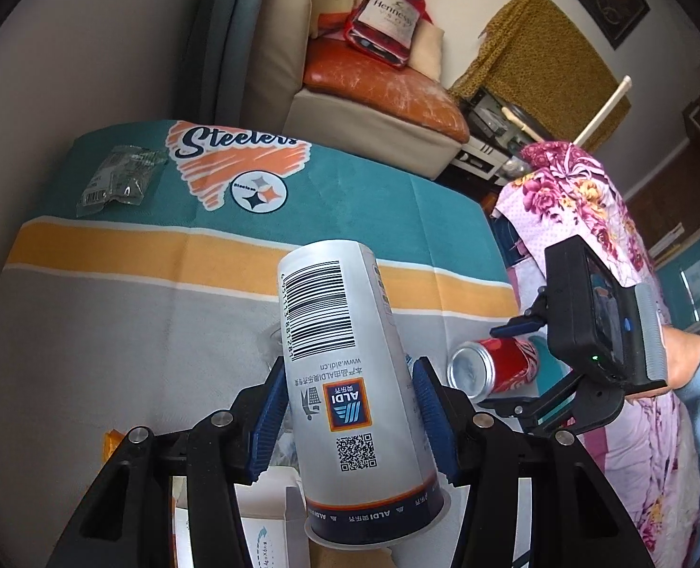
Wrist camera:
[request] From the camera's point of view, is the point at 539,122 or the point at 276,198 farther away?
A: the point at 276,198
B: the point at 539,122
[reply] B: the point at 539,122
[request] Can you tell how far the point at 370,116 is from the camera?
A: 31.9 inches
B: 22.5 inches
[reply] A: 31.9 inches
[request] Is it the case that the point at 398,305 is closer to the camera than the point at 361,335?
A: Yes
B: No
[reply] B: No
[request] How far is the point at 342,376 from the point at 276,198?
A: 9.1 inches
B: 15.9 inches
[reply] A: 9.1 inches
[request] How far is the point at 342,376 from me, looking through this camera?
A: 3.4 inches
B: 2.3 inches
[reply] A: 3.4 inches
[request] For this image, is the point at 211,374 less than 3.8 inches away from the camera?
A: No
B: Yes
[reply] A: No
